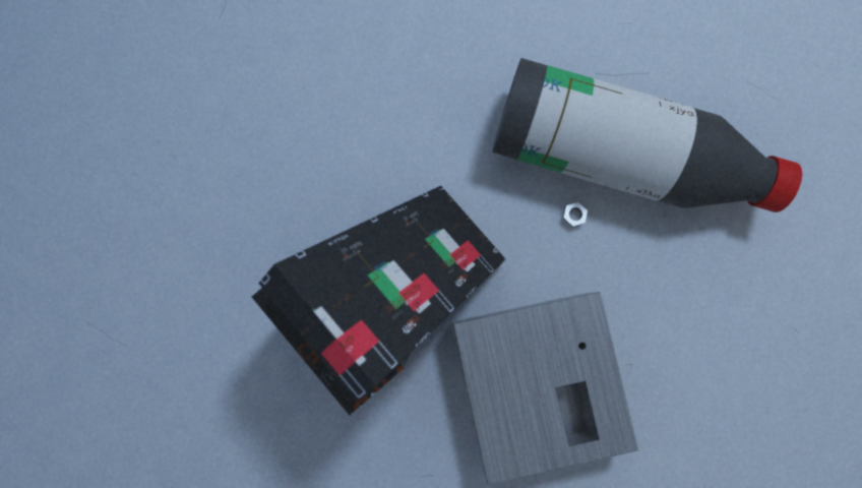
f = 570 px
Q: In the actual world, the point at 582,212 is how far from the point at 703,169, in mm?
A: 71
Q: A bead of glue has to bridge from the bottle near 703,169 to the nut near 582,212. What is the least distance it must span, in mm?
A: 15
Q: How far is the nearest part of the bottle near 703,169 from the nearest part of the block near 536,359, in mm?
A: 61
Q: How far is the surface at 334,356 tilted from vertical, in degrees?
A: 55
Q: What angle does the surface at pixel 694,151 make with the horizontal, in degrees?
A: 12
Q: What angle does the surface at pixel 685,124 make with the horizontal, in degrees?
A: 16
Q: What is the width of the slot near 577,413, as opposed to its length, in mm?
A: 17
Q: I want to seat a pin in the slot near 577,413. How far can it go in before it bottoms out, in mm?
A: 24
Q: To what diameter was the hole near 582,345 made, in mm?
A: 4
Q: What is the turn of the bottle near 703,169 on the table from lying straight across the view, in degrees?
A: 17
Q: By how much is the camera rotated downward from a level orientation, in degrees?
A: 84
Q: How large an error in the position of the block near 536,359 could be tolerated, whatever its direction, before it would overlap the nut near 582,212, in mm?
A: 41
